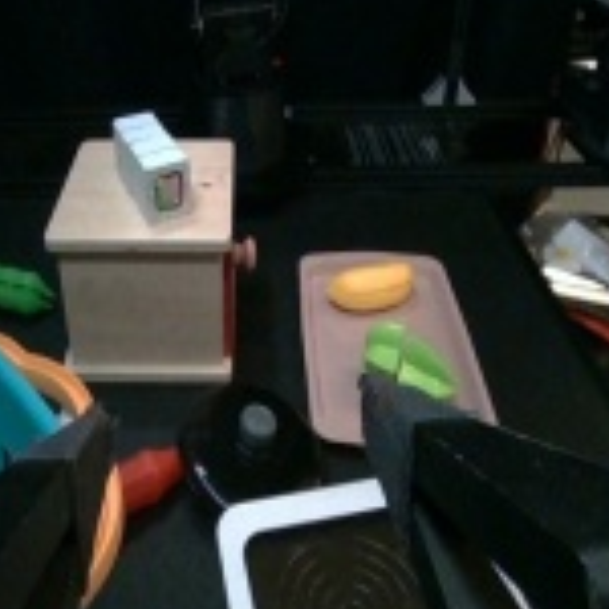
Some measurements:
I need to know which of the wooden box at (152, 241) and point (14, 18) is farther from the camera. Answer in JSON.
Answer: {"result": "point (14, 18)"}
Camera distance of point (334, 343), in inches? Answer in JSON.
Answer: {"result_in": 22.3}
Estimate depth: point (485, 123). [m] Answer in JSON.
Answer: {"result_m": 0.909}
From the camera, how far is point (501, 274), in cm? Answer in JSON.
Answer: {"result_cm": 66.5}
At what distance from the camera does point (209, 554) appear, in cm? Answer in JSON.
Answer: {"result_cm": 41.8}
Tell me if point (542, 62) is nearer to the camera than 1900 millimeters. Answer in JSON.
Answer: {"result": true}
